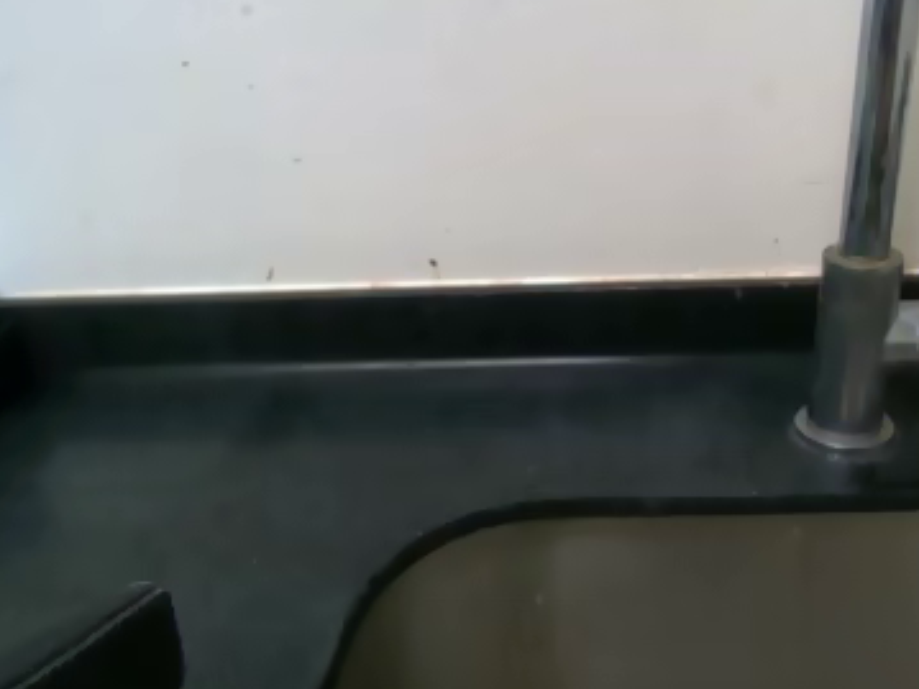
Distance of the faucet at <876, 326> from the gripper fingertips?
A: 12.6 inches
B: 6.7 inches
A

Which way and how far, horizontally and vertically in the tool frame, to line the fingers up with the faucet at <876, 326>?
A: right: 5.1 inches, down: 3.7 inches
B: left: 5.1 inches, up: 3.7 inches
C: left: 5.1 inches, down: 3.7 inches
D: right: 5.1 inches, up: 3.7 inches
A

